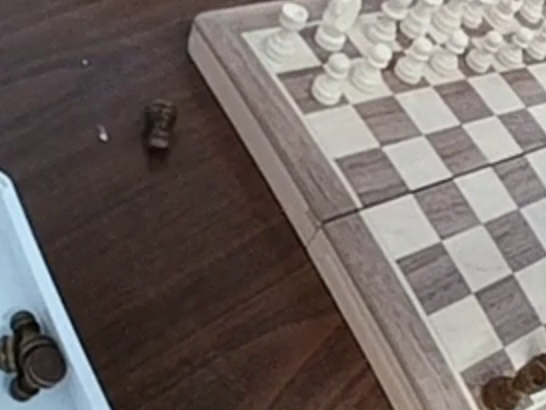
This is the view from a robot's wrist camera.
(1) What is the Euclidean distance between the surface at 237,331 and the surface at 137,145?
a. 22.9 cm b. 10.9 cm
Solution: b
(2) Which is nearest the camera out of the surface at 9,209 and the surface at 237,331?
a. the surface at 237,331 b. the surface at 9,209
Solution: b
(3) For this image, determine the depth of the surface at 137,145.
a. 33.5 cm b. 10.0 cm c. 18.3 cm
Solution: a
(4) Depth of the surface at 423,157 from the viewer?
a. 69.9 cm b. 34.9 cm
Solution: b
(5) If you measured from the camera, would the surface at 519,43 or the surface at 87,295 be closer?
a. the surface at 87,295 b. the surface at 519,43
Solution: a
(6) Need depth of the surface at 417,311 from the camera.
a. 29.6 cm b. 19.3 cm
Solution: a
